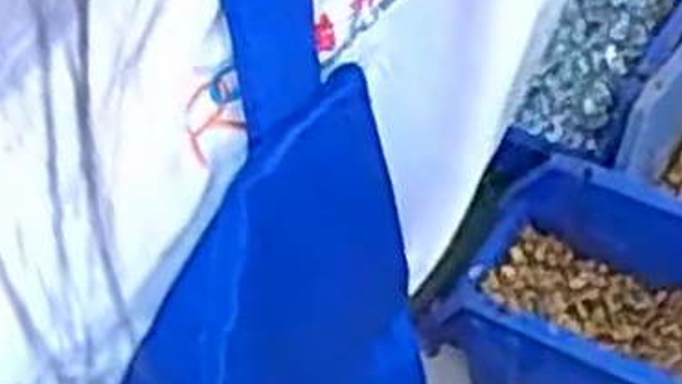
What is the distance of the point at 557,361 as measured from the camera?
0.651 m

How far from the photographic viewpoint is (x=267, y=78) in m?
0.275

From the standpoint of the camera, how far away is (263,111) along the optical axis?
278 millimetres

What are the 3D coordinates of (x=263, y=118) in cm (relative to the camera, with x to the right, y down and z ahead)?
(-1.5, -1.5, 27.8)

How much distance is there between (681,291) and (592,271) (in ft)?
0.141

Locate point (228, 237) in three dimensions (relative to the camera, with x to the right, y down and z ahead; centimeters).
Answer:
(-2.3, 0.9, 28.2)

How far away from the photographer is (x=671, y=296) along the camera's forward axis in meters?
0.672

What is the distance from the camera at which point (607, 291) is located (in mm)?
681

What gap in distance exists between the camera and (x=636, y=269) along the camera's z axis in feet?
2.225

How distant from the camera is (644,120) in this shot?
27.11 inches

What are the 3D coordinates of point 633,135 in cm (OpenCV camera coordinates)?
(14.2, -2.8, 68.9)

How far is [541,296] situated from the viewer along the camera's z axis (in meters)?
0.676

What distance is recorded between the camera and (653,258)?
66.9 cm
